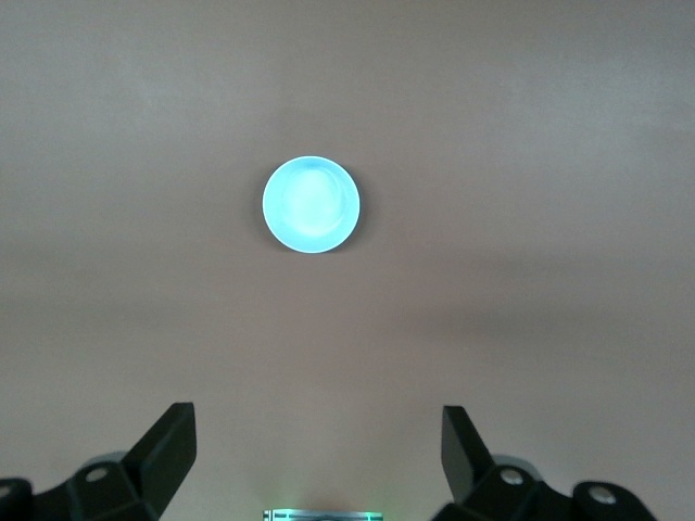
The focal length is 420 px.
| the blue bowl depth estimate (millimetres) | 561 |
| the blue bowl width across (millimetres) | 122 |
